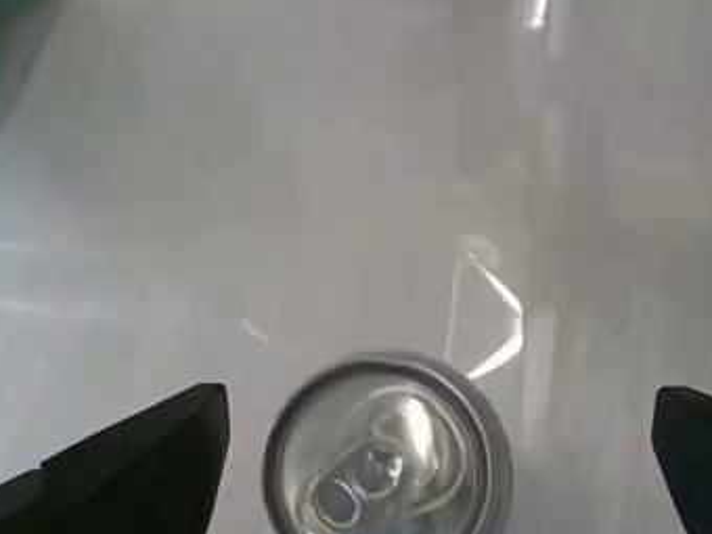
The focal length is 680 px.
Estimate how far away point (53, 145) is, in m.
0.34
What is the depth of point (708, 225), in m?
0.29
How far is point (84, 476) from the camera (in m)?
0.07
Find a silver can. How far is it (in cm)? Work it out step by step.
Location: (388, 451)
Edge pixels: (264, 459), (509, 489)
Size in the image = √((509 − 264)² + (489 − 459)²) = 247 px
Physical size ≈ 5.7 cm
Depth = focal length × physical size ÷ size in the image = 680 × 5.7 ÷ 247 = 15.7 cm
